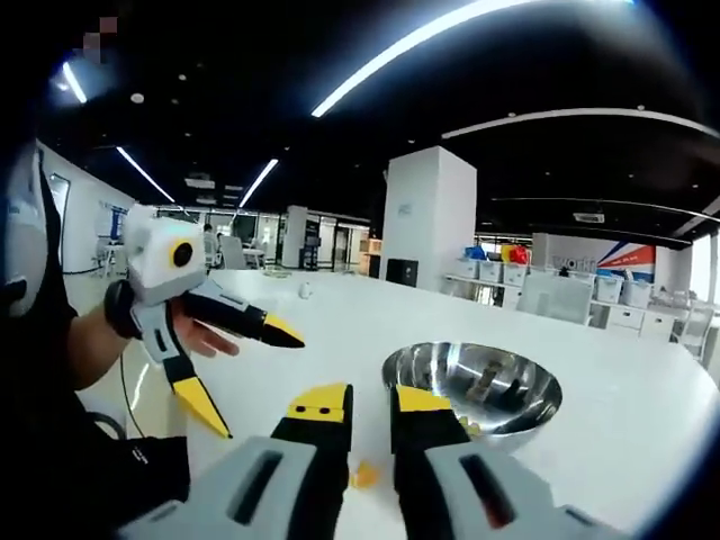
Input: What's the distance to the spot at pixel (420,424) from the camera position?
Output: 7.1 centimeters
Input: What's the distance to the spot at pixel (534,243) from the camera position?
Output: 688.1 centimeters
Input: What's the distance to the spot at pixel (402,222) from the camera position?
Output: 338.3 centimeters
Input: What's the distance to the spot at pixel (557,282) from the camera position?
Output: 107.2 centimeters
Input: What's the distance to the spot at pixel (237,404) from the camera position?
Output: 24.0 centimeters
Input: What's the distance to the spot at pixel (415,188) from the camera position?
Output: 319.9 centimeters
